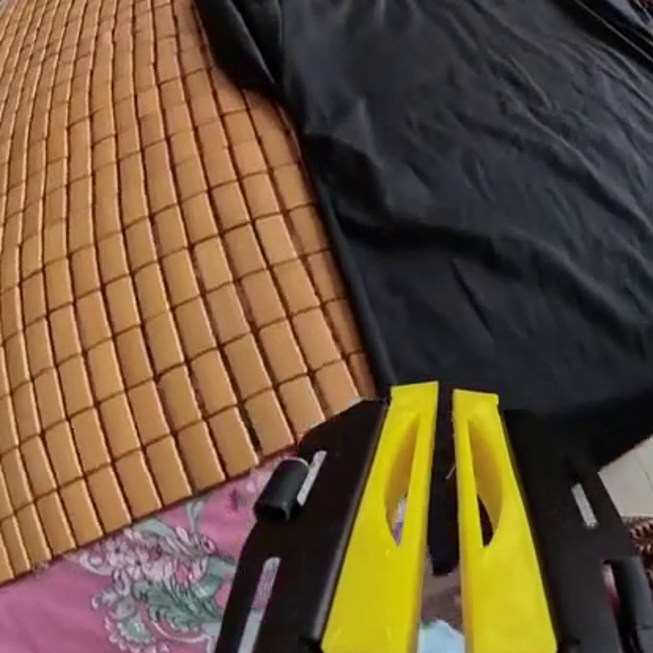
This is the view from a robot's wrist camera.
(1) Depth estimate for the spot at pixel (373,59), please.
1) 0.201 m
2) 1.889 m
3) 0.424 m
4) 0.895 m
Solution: 3
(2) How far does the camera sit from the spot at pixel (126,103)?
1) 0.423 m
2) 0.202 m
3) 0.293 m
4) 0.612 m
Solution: 1
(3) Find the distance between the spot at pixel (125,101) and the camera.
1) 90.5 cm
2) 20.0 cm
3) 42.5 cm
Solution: 3
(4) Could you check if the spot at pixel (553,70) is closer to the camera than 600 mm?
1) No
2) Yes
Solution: 2
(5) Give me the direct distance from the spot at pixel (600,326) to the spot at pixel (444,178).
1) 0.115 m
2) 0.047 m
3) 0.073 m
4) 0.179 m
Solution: 4
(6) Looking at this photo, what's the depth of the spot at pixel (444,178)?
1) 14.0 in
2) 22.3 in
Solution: 1
